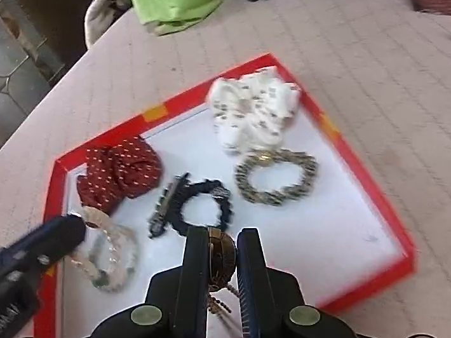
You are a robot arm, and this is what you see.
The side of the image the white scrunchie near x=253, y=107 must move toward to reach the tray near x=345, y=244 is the right.
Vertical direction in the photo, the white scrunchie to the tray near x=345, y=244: down.
